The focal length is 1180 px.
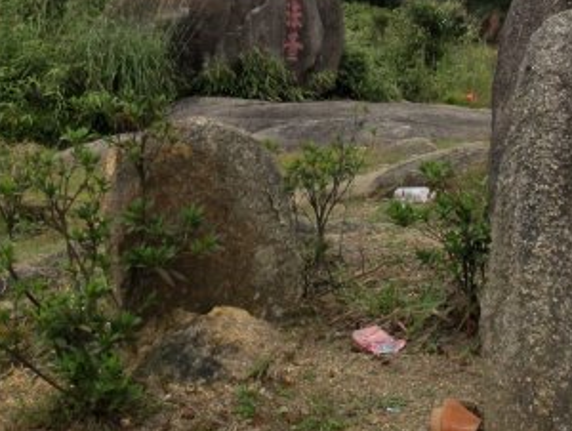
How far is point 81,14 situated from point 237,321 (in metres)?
9.47

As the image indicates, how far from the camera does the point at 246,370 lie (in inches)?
163

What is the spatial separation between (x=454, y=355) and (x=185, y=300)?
3.62 ft

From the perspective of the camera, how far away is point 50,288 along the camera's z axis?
16.9ft

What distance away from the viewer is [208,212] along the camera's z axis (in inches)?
188

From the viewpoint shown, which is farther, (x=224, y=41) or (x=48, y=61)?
(x=224, y=41)

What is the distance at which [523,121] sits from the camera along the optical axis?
333 centimetres

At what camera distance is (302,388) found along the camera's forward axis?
13.6ft

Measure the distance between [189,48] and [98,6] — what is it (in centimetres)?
125

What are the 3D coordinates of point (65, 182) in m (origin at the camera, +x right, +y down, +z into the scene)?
(-0.80, -0.12, 4.35)

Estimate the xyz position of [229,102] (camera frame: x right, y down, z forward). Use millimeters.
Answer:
(-599, -1210, 12609)

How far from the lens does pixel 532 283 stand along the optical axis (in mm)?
3243

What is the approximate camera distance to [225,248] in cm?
479

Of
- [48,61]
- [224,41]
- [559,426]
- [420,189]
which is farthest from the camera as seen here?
[224,41]

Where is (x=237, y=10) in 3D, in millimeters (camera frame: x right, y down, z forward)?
(-580, -2429, 13935)

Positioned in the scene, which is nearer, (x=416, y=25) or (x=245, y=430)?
(x=245, y=430)

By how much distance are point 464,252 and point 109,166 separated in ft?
7.40

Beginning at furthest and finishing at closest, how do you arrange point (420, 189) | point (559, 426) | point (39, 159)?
point (420, 189) > point (39, 159) > point (559, 426)

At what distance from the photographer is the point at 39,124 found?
1066cm

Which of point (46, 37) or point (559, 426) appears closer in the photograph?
point (559, 426)

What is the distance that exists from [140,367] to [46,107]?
7.04m

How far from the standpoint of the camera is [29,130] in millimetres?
10604

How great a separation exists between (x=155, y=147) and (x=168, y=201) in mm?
218
